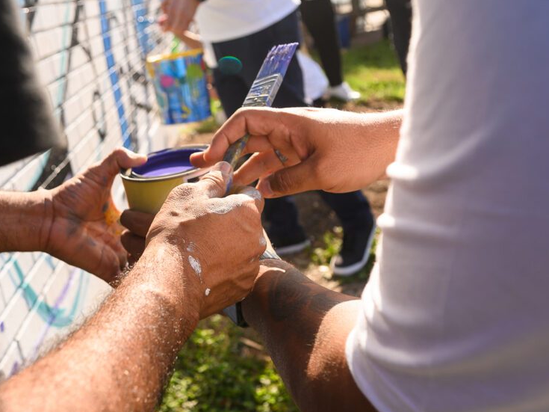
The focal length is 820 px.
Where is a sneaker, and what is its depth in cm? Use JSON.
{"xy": [353, 252], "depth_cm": 294.2}
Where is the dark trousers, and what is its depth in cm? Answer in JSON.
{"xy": [283, 99], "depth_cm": 274.9}
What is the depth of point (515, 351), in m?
1.148
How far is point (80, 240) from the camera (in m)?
1.845
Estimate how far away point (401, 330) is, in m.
1.198
